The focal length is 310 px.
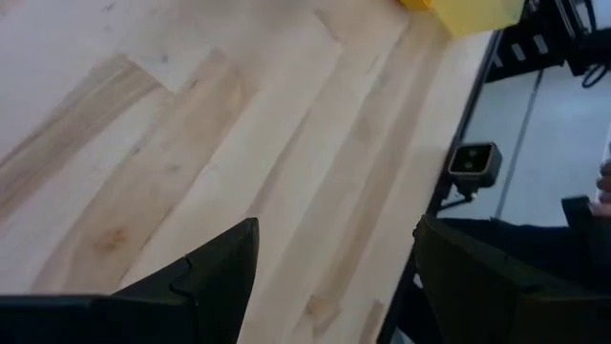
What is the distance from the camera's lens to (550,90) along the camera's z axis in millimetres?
2788

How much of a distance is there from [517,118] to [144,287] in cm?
294.8

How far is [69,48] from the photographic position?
0.585 feet

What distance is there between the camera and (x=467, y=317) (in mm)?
74

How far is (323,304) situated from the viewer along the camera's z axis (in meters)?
0.271

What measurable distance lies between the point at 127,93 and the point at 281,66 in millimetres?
117

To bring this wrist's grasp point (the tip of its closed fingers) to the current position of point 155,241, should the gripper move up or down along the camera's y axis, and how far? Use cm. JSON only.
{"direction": "down", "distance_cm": 2.4}

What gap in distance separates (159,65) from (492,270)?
0.217 meters

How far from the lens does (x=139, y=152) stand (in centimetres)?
19.7

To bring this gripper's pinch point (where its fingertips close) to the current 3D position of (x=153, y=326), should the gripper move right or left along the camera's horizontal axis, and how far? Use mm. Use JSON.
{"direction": "left", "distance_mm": 34}

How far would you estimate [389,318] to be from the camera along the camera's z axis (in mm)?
315

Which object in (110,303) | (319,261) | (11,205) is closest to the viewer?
(110,303)

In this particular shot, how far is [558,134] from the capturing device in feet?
9.277

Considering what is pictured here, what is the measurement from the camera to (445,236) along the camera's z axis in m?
0.086

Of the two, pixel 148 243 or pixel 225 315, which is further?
pixel 148 243

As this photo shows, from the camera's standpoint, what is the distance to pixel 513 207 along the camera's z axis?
2.333 metres

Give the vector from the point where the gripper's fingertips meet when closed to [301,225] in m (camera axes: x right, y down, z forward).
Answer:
(-0.016, 0.023, 0.152)

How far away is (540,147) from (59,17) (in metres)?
3.246

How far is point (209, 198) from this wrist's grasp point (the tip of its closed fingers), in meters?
0.137

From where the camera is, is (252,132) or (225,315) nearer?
(225,315)

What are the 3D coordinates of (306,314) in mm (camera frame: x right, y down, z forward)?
(-1, 119, 262)

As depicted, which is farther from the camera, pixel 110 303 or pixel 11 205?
pixel 11 205

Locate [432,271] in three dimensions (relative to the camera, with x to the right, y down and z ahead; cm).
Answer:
(3.6, 2.8, 8.9)

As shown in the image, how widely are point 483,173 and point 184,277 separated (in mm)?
343

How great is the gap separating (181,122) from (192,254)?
157mm

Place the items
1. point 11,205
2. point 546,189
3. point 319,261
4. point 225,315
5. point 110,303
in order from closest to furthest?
point 110,303, point 225,315, point 11,205, point 319,261, point 546,189

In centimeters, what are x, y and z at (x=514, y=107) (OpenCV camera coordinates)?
(161.5, -52.8, 240.4)
